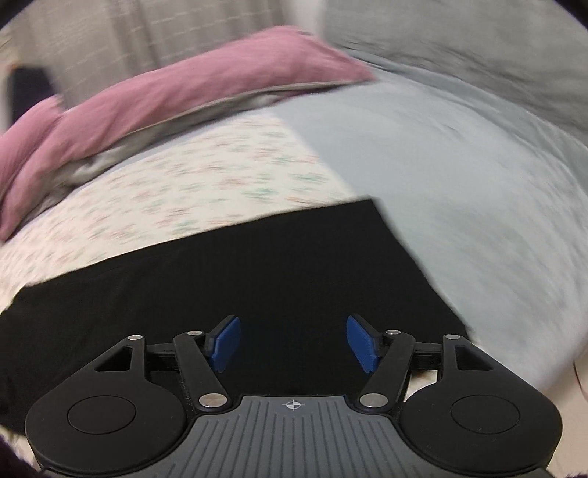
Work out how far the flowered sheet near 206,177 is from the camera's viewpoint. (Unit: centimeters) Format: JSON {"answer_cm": 46.4}
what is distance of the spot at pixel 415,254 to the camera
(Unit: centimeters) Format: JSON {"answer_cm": 27.3}
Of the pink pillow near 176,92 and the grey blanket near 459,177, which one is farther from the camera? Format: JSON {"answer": "pink pillow"}
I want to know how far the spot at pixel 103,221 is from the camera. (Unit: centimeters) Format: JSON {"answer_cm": 43.7}
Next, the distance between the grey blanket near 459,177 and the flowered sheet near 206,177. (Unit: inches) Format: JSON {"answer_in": 16.9}
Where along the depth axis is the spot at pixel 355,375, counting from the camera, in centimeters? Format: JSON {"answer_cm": 19.7}
